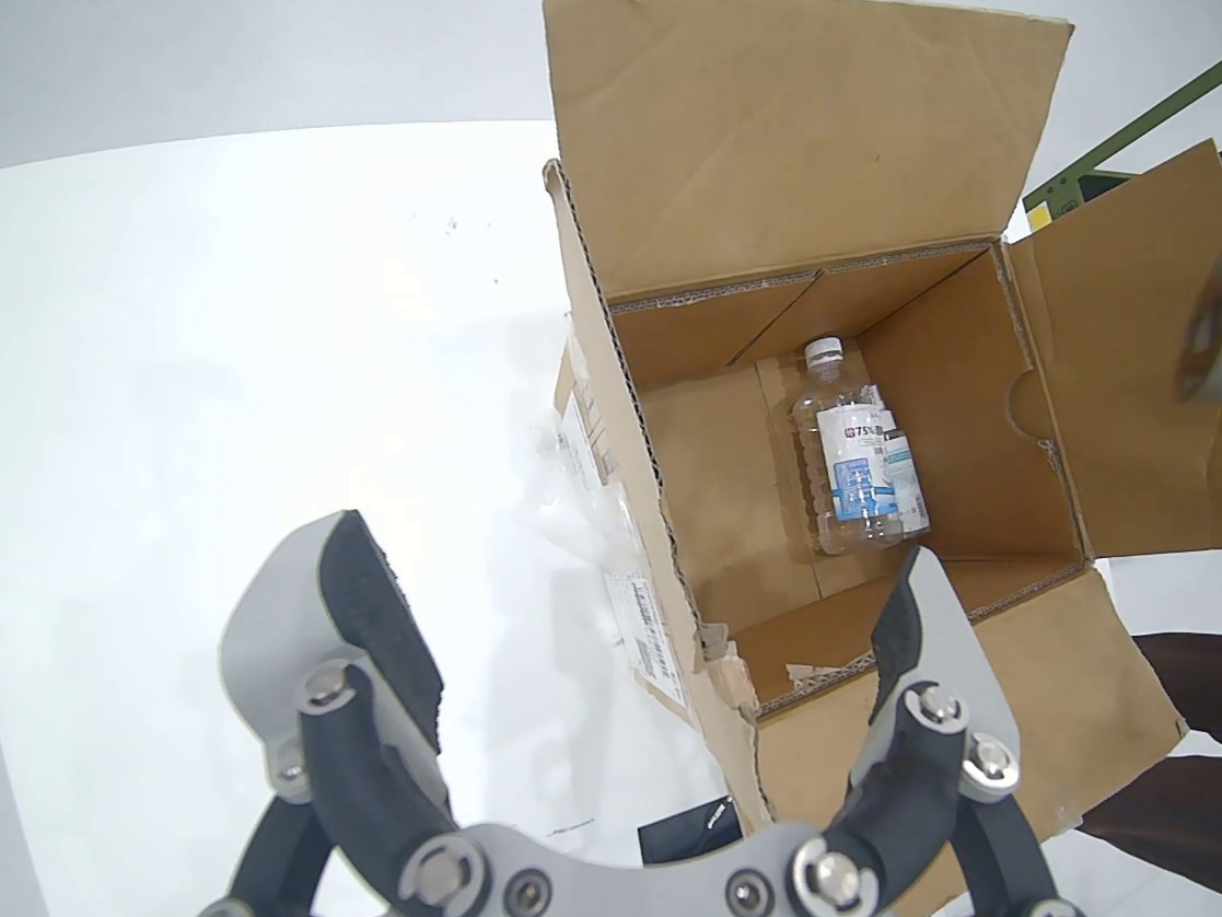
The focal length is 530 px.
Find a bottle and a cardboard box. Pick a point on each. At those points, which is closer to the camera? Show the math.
Bottle: at (837, 419), depth ≈ 42.0 cm
Cardboard box: at (779, 171), depth ≈ 25.9 cm
Compare the depths: 25.9 < 42.0
Closer: cardboard box
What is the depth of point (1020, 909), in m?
0.066
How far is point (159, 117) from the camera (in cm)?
91.0
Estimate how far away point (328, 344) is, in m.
0.383
